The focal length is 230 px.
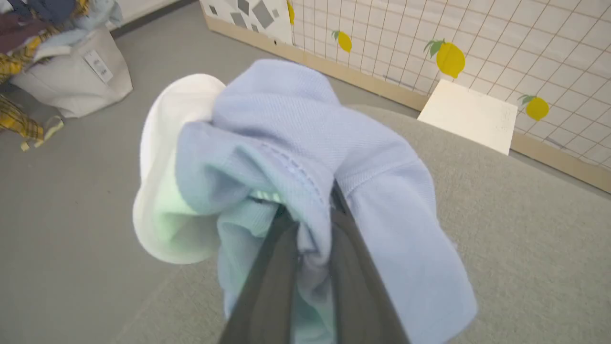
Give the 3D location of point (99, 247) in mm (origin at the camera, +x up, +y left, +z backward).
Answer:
(-222, 550, -599)

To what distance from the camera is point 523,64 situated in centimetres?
56.4

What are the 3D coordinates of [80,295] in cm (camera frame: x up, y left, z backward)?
(-31.7, 54.4, -53.3)

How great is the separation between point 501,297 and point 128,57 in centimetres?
155.2

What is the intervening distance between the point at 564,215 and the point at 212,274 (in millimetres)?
345

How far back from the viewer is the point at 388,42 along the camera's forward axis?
2.388 ft

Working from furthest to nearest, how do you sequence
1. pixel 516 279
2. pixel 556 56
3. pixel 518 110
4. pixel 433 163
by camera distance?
1. pixel 518 110
2. pixel 556 56
3. pixel 433 163
4. pixel 516 279

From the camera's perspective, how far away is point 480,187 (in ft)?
0.79

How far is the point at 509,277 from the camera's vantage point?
0.18 m

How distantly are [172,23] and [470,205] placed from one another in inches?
66.21

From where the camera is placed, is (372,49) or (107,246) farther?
(372,49)

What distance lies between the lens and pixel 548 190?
0.24 m

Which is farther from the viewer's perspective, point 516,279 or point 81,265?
point 81,265

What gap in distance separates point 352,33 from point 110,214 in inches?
36.90

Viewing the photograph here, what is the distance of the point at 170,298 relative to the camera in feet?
0.66

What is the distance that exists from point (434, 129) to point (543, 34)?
49.5cm

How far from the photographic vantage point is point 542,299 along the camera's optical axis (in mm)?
171

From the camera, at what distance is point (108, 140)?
82.1cm

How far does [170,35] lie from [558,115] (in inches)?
65.30

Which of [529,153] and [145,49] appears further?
[145,49]

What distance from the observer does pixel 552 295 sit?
17.2 cm

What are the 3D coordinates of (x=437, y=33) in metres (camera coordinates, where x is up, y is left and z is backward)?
(0.364, -0.364, -0.633)

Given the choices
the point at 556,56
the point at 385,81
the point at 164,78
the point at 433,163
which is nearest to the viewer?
the point at 433,163
